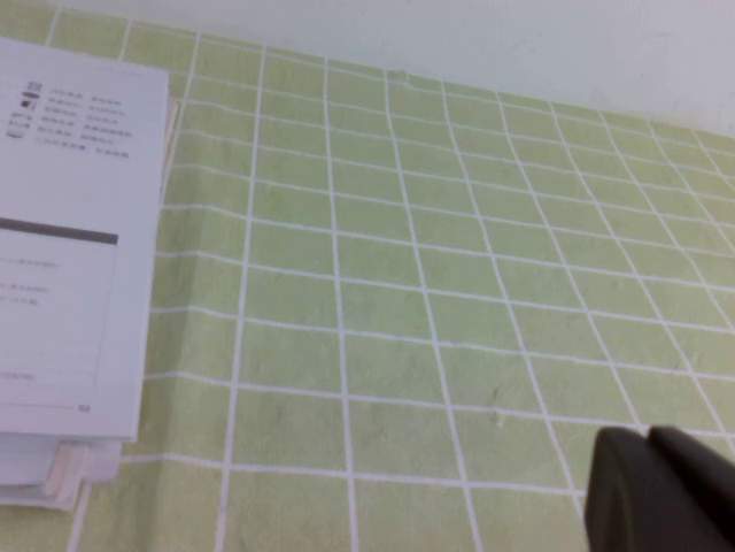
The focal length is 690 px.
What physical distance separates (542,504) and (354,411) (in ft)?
0.297

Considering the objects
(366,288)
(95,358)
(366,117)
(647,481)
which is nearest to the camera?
(647,481)

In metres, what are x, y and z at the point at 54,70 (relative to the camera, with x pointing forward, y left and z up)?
(0.441, 0.195, 0.138)

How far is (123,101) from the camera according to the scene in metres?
0.434

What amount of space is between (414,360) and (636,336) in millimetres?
148

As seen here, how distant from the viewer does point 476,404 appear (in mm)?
336

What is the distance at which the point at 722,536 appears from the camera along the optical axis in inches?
3.38

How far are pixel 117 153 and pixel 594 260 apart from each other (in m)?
0.300

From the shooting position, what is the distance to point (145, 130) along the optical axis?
0.419 m

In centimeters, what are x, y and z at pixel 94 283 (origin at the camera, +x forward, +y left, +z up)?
(31.3, 12.1, 0.3)

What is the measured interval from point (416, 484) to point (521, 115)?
386 millimetres

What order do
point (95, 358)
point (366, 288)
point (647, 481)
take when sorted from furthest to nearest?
point (366, 288) > point (95, 358) > point (647, 481)

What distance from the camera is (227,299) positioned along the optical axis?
1.128ft

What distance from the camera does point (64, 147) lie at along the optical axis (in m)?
0.384

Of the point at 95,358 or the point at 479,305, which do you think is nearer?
the point at 95,358

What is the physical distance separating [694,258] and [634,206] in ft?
0.194

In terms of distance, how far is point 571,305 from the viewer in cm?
41.4

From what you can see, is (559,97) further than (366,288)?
Yes

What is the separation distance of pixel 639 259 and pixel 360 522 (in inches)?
11.53

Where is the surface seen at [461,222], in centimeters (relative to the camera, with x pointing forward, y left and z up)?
(44.8, -6.2, 4.4)

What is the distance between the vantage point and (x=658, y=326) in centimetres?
42.1

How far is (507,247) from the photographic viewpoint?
17.36 inches

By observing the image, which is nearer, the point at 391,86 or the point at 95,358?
the point at 95,358
